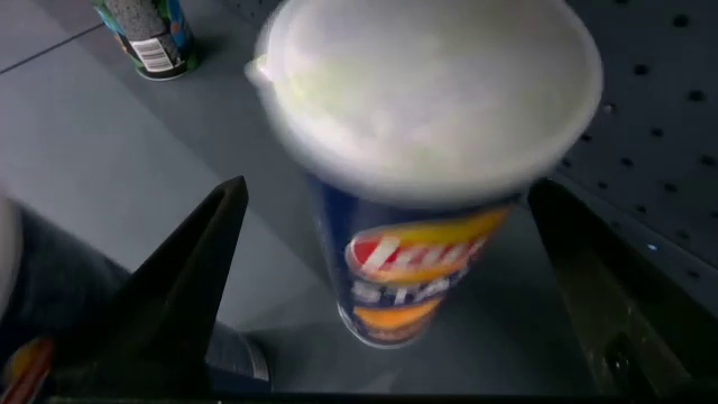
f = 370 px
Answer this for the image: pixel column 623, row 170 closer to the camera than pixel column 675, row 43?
no

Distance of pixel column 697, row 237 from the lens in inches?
8.6 in

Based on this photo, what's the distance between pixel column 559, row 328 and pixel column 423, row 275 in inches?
7.3 in

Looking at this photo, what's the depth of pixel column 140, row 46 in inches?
12.8 in

